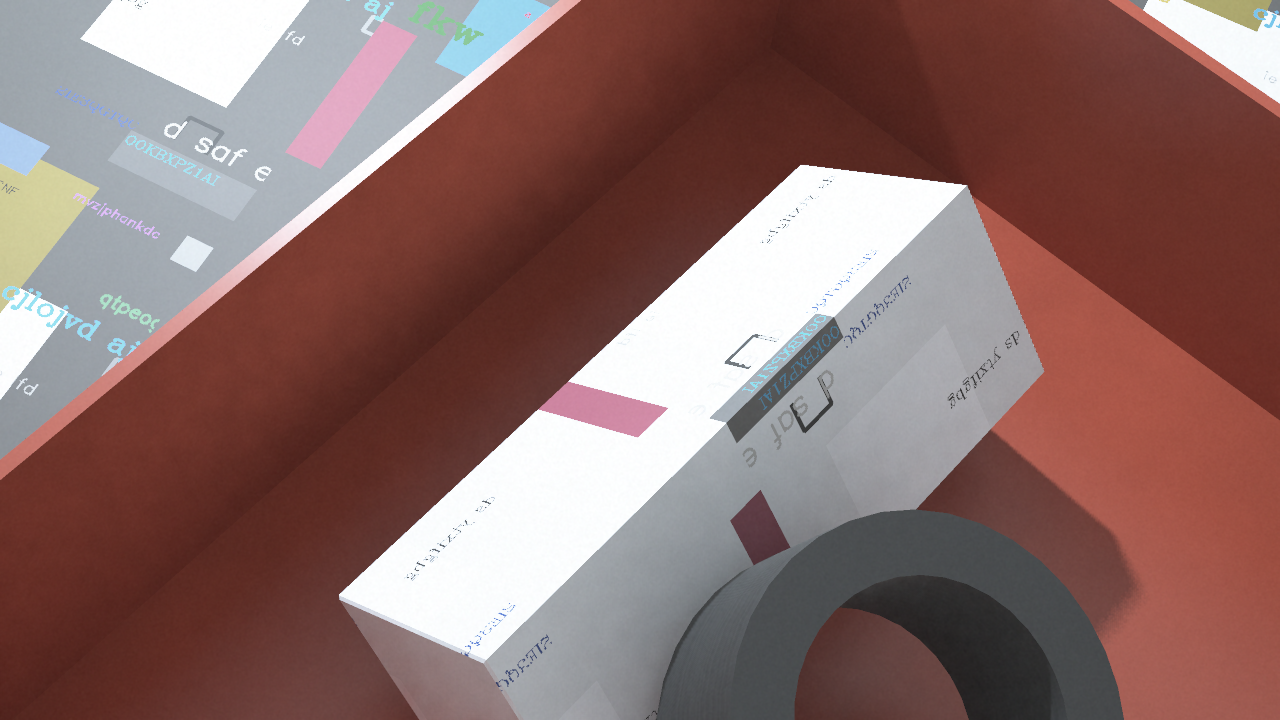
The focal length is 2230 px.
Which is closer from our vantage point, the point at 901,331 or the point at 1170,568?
the point at 901,331

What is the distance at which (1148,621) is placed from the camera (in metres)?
0.67

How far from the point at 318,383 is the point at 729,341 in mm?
122

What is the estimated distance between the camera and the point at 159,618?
0.64m

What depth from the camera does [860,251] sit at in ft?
2.03

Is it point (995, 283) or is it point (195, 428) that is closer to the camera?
point (195, 428)

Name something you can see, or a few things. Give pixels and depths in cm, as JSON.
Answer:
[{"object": "box", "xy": [705, 451], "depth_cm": 57.7}]

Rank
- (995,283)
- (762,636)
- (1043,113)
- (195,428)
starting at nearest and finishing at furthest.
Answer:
(762,636)
(195,428)
(995,283)
(1043,113)

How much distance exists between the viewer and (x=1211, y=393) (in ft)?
2.32

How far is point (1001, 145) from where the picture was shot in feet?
2.33

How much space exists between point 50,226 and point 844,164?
25.9 centimetres

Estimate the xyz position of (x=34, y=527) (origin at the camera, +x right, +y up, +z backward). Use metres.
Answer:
(-0.153, -0.042, -0.561)

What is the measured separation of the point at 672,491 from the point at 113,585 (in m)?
0.17

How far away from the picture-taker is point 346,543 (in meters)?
0.66

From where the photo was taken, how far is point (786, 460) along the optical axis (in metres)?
0.60

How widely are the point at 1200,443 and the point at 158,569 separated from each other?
0.32m

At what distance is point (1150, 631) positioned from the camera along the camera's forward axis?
2.180ft

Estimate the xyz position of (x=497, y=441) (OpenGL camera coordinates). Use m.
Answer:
(-0.044, -0.025, -0.680)
